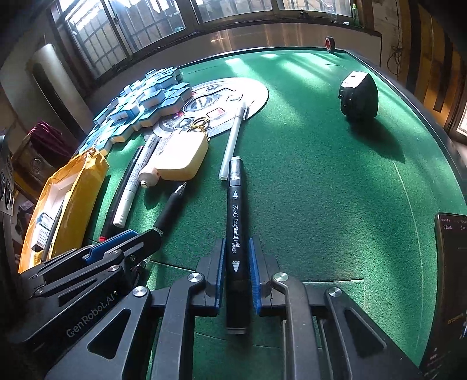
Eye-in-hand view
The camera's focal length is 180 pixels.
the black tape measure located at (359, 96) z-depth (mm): 148
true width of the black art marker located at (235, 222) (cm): 1.5
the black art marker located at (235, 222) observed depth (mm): 127
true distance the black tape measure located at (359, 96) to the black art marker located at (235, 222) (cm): 20.0
